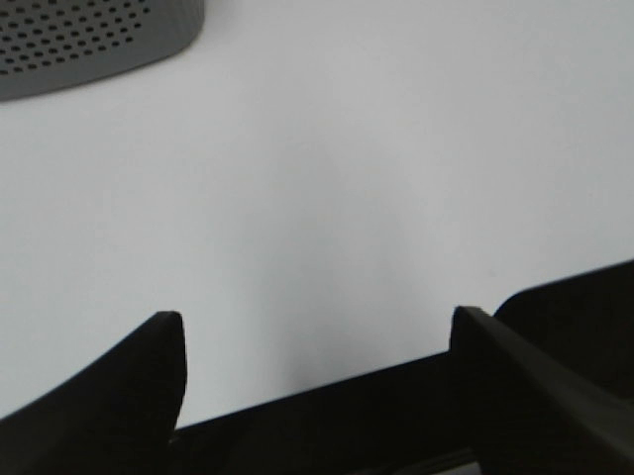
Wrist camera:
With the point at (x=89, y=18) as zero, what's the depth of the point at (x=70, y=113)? 55 millimetres
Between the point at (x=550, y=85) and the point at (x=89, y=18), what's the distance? 338 millimetres
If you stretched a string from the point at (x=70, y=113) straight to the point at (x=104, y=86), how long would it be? 33 millimetres
